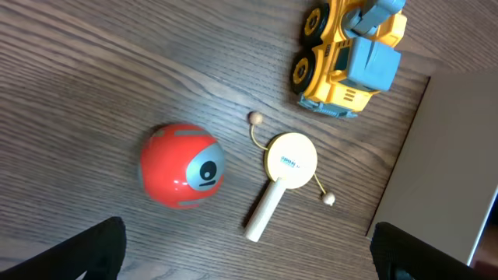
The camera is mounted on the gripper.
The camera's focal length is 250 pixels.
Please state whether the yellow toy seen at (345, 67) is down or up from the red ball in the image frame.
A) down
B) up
B
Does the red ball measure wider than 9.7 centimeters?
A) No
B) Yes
A
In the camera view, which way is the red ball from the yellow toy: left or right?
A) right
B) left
B
